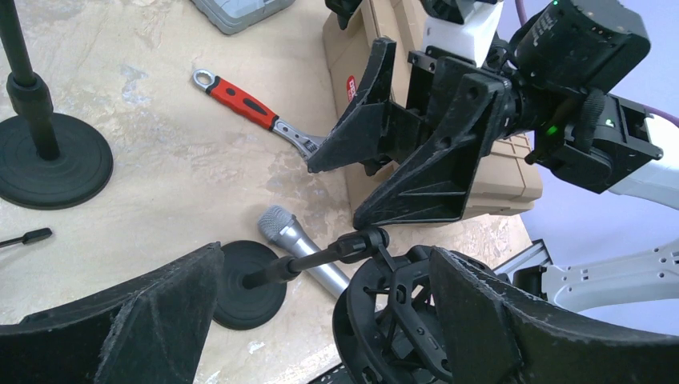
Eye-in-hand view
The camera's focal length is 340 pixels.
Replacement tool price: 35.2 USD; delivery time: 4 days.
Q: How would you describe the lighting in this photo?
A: The scene is brightly and fairly evenly lit.
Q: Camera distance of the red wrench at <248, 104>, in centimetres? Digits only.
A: 51.2
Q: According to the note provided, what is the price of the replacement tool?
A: 35.2 USD
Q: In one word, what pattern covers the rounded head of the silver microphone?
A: Mesh
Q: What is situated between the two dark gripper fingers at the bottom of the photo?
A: A black stand with a round, slotted part
